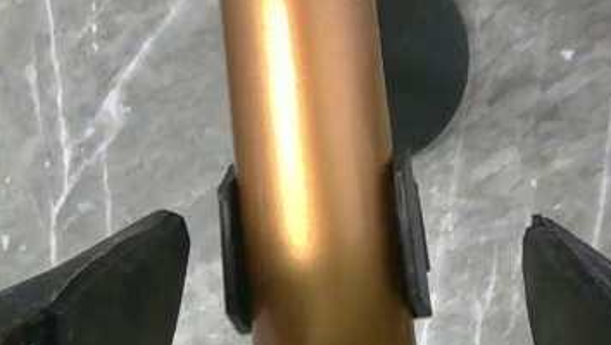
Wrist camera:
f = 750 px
Of the point at (x=608, y=57) and the point at (x=537, y=287), which sits deeper in the scene?
point at (x=608, y=57)
What's the distance from my viewpoint to the point at (x=118, y=266) in millimeters?
115
How far off is the point at (x=254, y=42) from whoever took this picture in millimeters?
143
What distance is the point at (x=19, y=128) from the camera at in millimeters?
398
Which lies at a shorter distance from the camera: the point at (x=247, y=64) or the point at (x=21, y=245)?
point at (x=247, y=64)
Can you estimate how far the point at (x=118, y=266) is from the point at (x=537, y=287) in millimeters?
72
